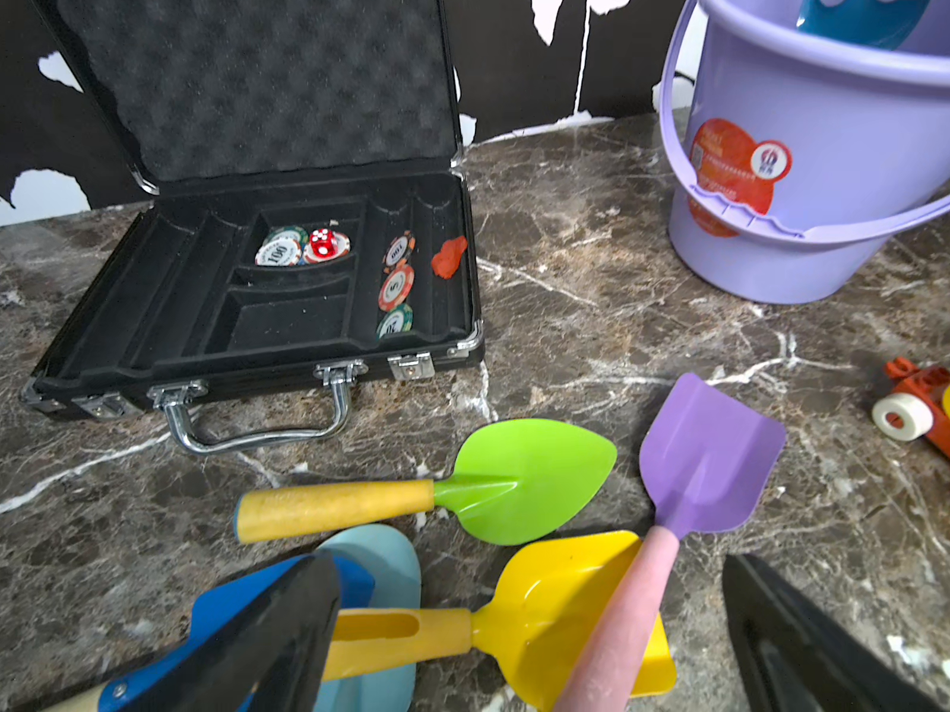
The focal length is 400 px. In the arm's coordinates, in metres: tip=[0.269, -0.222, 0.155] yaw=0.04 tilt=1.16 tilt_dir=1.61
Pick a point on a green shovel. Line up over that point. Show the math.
Green shovel: pixel (523, 481)
Spot straight below the gripper: (523, 637)
Gap right in the picture: about -0.001 m
Gap up in the picture: about 0.076 m
Picture right, in the arm's axes = (cos(yaw), sin(yaw)) = (cos(0.04), sin(0.04)) = (0.999, 0.040)
Picture up, in the arm's axes = (-sin(yaw), cos(yaw)) = (-0.040, 0.999)
Move = gap right * picture right + gap up * picture up = -0.001 * (0.999, 0.040) + 0.076 * (-0.040, 0.999) = (-0.004, 0.076) m
Goal = tip + move = (0.269, -0.222) + (-0.004, 0.076) = (0.265, -0.146) m
Length of the move = sqrt((-0.004)^2 + 0.076^2) = 0.076 m
Lined up already (within 0.02 m)? 0.076 >= 0.02, so no
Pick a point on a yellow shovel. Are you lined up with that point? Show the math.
Yellow shovel: pixel (560, 604)
Spot straight below the gripper: (523, 637)
Gap right in the picture: about 0.020 m
Gap up in the picture: about 0.014 m
Picture right, in the arm's axes = (cos(yaw), sin(yaw)) = (cos(0.04), sin(0.04)) = (0.999, 0.040)
Picture up, in the arm's axes = (-sin(yaw), cos(yaw)) = (-0.040, 0.999)
Move = gap right * picture right + gap up * picture up = 0.020 * (0.999, 0.040) + 0.014 * (-0.040, 0.999) = (0.019, 0.015) m
Goal = tip + move = (0.269, -0.222) + (0.019, 0.015) = (0.288, -0.207) m
Length of the move = sqrt(0.019^2 + 0.015^2) = 0.024 m
Lined up (within 0.02 m)? 0.024 >= 0.02, so no
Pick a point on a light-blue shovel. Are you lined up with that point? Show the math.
Light-blue shovel: pixel (392, 555)
Spot straight below the gripper: (523, 637)
Gap right in the picture: about -0.072 m
Gap up in the picture: about 0.034 m
Picture right, in the arm's axes = (cos(yaw), sin(yaw)) = (cos(0.04), sin(0.04)) = (0.999, 0.040)
Picture up, in the arm's axes = (-sin(yaw), cos(yaw)) = (-0.040, 0.999)
Move = gap right * picture right + gap up * picture up = -0.072 * (0.999, 0.040) + 0.034 * (-0.040, 0.999) = (-0.073, 0.031) m
Goal = tip + move = (0.269, -0.222) + (-0.073, 0.031) = (0.196, -0.191) m
Length of the move = sqrt((-0.073)^2 + 0.031^2) = 0.079 m
Lined up (within 0.02 m)? 0.079 >= 0.02, so no
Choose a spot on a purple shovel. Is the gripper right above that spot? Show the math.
Purple shovel: pixel (707, 455)
Spot straight below the gripper: (523, 637)
Gap right in the picture: about 0.118 m
Gap up in the picture: about 0.090 m
Picture right, in the arm's axes = (cos(yaw), sin(yaw)) = (cos(0.04), sin(0.04)) = (0.999, 0.040)
Picture up, in the arm's axes = (-sin(yaw), cos(yaw)) = (-0.040, 0.999)
Move = gap right * picture right + gap up * picture up = 0.118 * (0.999, 0.040) + 0.090 * (-0.040, 0.999) = (0.114, 0.095) m
Goal = tip + move = (0.269, -0.222) + (0.114, 0.095) = (0.383, -0.127) m
Length of the move = sqrt(0.114^2 + 0.095^2) = 0.148 m
Lined up (within 0.02 m)? 0.148 >= 0.02, so no
